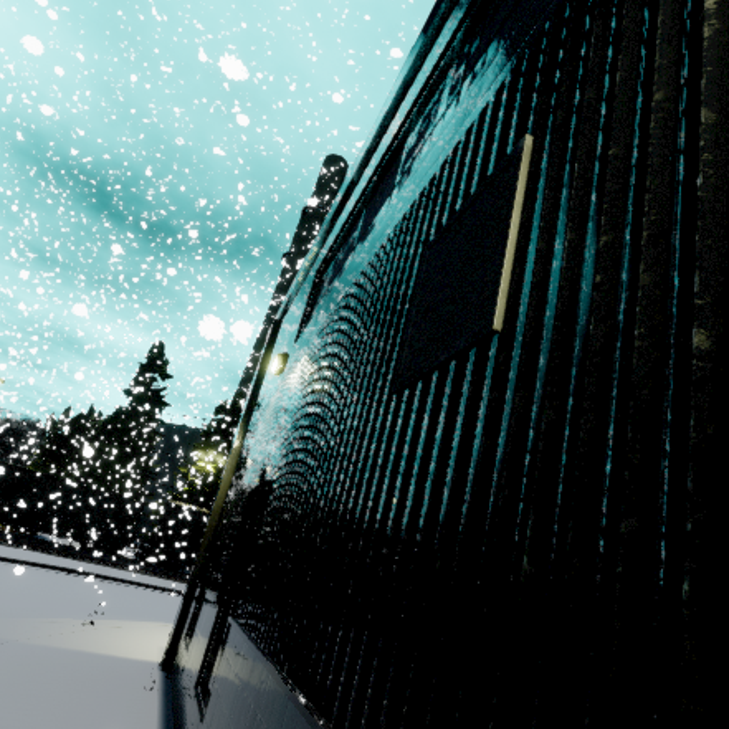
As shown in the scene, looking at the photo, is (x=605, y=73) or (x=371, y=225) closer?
(x=605, y=73)

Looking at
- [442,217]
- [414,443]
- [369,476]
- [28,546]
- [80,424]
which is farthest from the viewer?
[80,424]

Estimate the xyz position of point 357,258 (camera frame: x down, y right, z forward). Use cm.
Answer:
(-111, -8, 572)

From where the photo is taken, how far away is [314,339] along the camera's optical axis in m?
6.66

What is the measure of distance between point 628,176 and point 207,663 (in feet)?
22.9

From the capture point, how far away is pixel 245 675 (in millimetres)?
4017

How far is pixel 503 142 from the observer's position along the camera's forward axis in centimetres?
282

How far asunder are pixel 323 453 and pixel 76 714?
547 centimetres

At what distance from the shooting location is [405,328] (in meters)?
3.27

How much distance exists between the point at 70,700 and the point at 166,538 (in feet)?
110

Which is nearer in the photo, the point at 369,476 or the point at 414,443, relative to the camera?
the point at 414,443

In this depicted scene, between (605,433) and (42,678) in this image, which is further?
(42,678)

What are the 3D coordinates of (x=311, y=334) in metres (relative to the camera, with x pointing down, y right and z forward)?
(-0.38, -0.72, 7.09)

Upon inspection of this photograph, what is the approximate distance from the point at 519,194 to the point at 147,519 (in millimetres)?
53864

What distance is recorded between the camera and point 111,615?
51.5ft

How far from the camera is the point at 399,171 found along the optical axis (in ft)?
19.8

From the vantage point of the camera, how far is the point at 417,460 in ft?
7.87

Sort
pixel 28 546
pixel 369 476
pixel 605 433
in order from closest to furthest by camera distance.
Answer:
pixel 605 433 < pixel 369 476 < pixel 28 546

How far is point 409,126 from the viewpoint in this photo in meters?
6.08

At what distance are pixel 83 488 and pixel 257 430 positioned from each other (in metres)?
31.6

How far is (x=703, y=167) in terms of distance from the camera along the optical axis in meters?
1.40

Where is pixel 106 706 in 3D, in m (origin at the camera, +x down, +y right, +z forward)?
(4.73, -3.57, 6.88)

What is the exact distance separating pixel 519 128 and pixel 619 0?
1.99 ft
